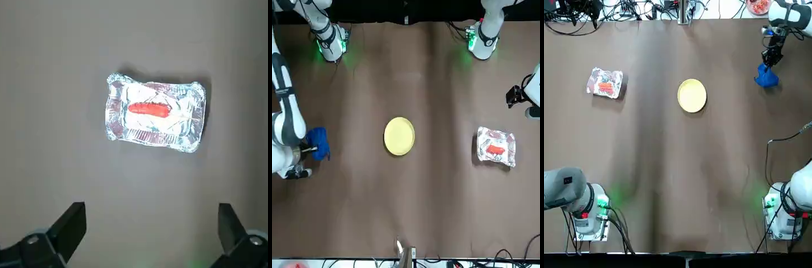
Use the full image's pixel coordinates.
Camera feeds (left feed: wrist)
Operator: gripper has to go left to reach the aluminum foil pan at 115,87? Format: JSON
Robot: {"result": true}
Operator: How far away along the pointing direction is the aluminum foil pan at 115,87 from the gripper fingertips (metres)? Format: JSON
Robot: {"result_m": 0.380}
